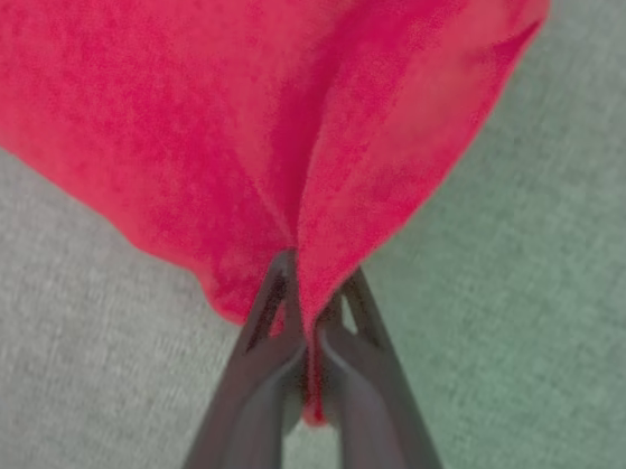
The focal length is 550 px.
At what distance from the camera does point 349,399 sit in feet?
0.24

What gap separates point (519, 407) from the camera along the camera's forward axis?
0.12 meters

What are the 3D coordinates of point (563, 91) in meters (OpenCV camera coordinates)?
(0.047, -0.027, 0.102)

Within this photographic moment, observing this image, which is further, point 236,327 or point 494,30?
point 236,327

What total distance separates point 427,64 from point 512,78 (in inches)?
0.91

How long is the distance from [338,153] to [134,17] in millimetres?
47

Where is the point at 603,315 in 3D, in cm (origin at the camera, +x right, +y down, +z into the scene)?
(5.7, 1.6, 11.2)

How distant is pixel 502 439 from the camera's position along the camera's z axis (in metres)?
0.12

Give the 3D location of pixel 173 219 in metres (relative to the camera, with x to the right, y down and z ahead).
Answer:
(-0.028, -0.003, 0.108)

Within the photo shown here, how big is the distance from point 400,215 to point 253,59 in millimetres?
39

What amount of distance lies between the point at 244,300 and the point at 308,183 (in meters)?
0.03

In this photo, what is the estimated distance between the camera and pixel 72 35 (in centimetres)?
10.2

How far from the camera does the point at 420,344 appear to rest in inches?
4.64

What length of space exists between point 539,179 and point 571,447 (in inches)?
2.25

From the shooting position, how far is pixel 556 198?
10.7 cm

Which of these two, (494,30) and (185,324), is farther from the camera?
(185,324)

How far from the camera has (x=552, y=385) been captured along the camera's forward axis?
11.7 cm

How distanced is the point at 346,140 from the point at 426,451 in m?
0.05

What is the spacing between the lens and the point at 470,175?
0.352 ft

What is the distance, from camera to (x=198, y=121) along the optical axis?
103 mm
